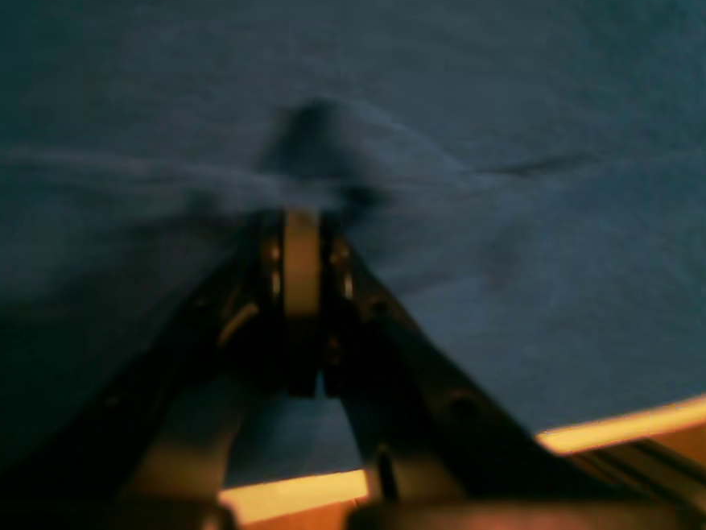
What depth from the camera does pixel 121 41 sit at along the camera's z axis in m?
0.101

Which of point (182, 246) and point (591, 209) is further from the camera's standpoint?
point (591, 209)

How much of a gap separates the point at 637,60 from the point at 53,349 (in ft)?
0.643

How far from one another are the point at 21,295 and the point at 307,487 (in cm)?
9.3

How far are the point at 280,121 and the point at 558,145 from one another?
92 mm

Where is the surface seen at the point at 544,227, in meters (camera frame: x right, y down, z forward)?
(0.061, -0.012, 0.149)

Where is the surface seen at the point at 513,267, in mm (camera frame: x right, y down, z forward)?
(50, 1, 148)

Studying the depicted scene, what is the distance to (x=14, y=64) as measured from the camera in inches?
3.62

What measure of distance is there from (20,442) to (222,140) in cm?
9.5

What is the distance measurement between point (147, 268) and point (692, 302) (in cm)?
18.6

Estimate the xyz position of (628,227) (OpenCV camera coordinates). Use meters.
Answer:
(0.093, -0.013, 0.161)

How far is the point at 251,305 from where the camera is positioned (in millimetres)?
86

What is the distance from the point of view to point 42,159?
0.307ft

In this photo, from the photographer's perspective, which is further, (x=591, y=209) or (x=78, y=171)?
(x=591, y=209)

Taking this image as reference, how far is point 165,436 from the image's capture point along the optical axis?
59mm

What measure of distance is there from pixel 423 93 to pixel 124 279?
101 mm

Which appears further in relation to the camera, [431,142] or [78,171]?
[431,142]

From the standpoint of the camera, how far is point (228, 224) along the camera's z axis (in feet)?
0.366

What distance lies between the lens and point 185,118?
0.363 feet

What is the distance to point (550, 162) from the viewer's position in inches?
5.81

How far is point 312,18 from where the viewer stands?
0.117 meters
